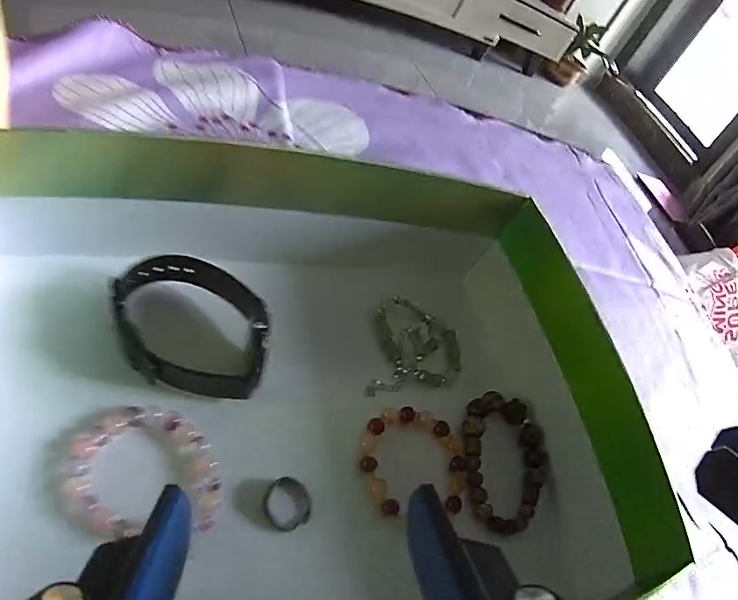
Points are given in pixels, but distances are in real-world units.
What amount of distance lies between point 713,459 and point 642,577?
8.7 centimetres

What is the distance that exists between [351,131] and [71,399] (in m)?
0.28

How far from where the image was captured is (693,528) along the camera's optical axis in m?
0.30

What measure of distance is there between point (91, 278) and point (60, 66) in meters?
0.20

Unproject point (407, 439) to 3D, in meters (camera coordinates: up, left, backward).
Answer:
(-0.063, -0.018, -0.240)

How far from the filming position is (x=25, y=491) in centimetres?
15.3

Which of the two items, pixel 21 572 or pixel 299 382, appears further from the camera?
pixel 299 382

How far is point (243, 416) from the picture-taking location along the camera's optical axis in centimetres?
21.1

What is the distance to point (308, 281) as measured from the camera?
0.893 ft

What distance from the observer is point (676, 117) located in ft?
8.14

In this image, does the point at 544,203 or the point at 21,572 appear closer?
the point at 21,572

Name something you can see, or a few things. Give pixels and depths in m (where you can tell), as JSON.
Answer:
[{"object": "small dark ring", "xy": [287, 504]}, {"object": "pink bead bracelet", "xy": [134, 468]}, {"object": "dark brown bead bracelet", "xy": [507, 474]}, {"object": "black watch", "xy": [191, 338], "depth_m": 0.223}, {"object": "orange bead bracelet", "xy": [405, 457]}, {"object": "silver chain bracelet", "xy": [415, 350]}]

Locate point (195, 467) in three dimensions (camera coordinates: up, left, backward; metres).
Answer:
(-0.063, 0.065, -0.188)

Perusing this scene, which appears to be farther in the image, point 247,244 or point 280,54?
point 280,54

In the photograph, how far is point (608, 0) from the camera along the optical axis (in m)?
2.16

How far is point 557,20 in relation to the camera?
1946 mm

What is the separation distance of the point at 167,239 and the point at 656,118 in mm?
2911

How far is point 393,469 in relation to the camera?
22.7 cm
